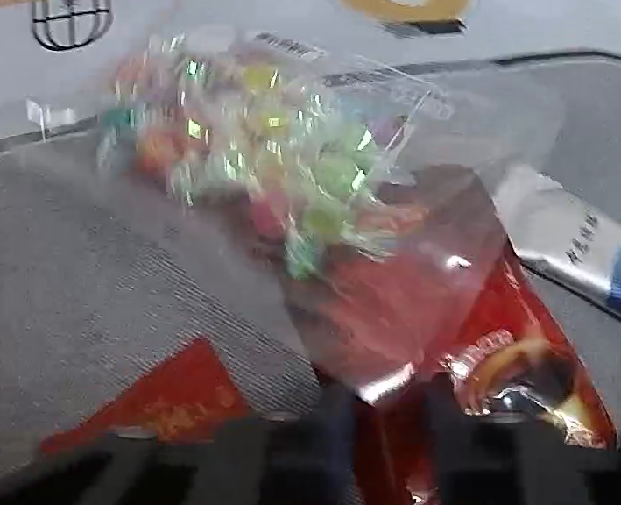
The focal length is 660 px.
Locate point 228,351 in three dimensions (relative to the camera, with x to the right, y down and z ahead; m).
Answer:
(-0.023, 0.027, 0.176)

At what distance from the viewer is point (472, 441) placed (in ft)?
0.329

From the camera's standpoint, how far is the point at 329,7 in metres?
0.243

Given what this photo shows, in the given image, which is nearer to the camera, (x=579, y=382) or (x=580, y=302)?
(x=579, y=382)

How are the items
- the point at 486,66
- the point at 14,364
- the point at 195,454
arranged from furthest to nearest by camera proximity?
the point at 486,66 > the point at 14,364 > the point at 195,454

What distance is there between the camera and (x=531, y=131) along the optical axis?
0.231m

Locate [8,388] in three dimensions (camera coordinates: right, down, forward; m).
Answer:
(-0.085, 0.038, 0.166)

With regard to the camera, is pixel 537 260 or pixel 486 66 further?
pixel 486 66

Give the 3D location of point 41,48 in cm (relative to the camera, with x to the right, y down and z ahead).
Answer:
(-10.1, -7.3, 21.9)

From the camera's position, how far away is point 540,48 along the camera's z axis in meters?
0.257

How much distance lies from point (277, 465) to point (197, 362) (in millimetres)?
85

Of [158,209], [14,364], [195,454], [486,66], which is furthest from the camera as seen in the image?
[486,66]

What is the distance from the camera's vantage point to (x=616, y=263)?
0.199m

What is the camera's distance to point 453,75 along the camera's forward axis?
9.54 inches

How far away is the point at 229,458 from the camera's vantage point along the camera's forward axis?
0.087 m

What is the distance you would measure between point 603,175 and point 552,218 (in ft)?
0.116

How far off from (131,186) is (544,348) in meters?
0.132

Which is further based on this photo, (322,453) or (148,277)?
(148,277)

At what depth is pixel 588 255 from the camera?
7.90 inches

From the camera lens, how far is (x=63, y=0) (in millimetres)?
221

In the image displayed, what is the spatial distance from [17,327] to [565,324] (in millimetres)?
164

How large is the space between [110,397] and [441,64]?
0.563 ft
